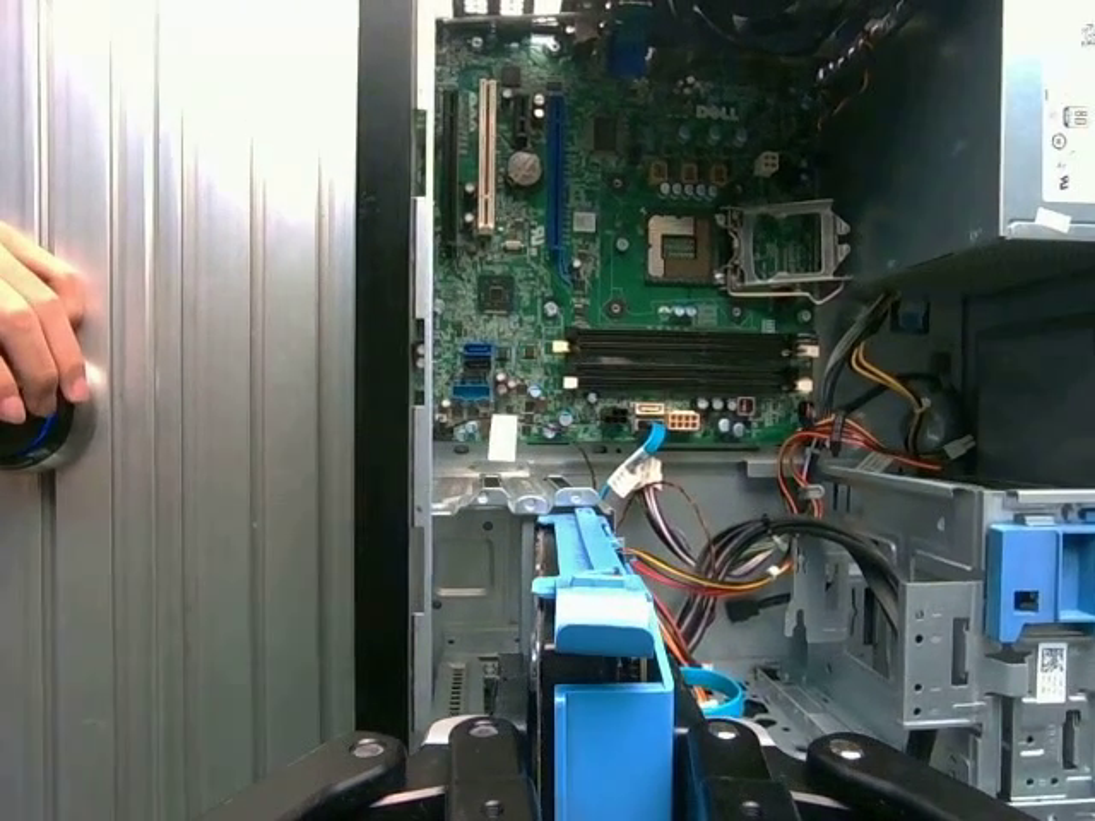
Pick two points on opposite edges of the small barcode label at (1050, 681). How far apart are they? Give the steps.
Physical size: about 2.5 cm
Endpoints: (1050, 643), (1050, 702)
Size in the image = 702 - 643 = 59 px
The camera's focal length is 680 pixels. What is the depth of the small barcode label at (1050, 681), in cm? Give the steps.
Depth = focal length * physical size / size in the image = 680 * 2.5 / 59 = 28.8 cm
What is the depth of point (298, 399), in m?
0.41
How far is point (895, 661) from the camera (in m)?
0.28
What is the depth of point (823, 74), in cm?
41.1
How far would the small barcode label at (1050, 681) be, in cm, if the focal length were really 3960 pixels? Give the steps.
Depth = focal length * physical size / size in the image = 3960 * 2.5 / 59 = 167.8 cm
